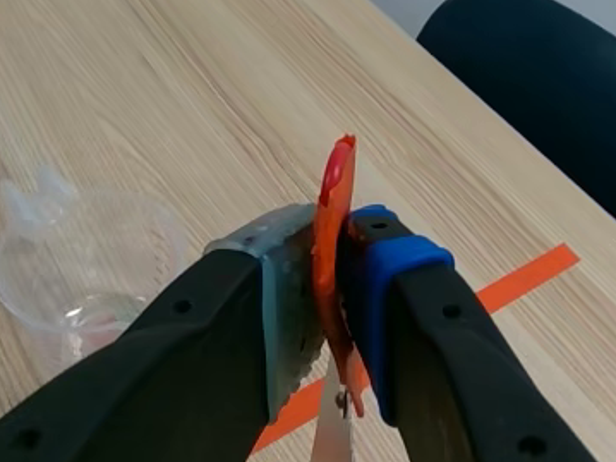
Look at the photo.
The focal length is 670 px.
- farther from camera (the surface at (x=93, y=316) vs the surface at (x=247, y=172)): The surface at (x=247, y=172)
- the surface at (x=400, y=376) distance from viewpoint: 9.9 cm
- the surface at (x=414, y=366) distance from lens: 9.0 cm
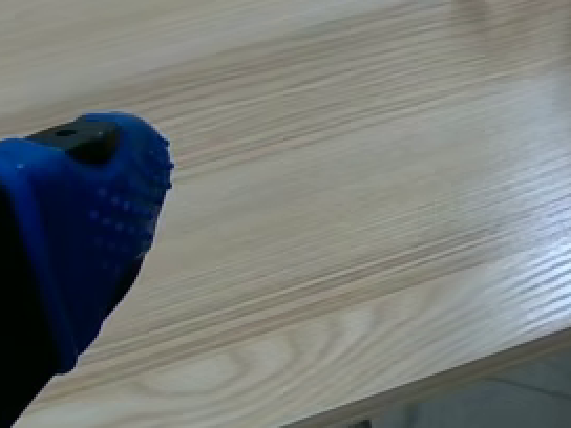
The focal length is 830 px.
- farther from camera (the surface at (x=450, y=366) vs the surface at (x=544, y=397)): The surface at (x=544, y=397)
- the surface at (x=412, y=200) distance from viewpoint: 34.1 cm
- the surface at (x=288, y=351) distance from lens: 31.4 cm
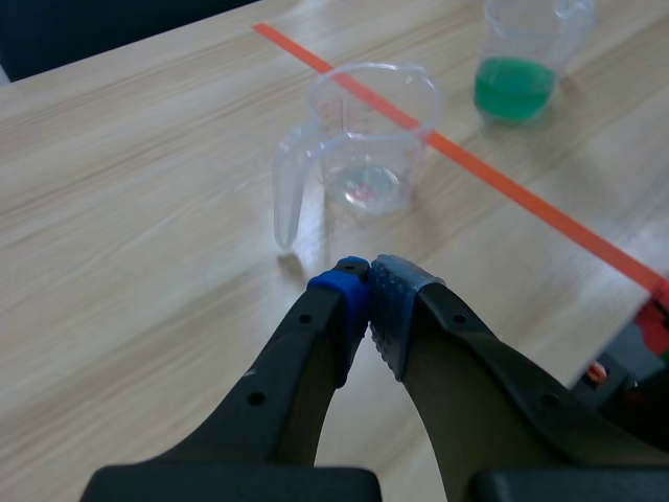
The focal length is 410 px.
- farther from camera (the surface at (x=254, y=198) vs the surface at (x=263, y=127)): The surface at (x=263, y=127)
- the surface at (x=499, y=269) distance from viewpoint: 30.0 cm
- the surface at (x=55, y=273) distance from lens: 30.0 cm
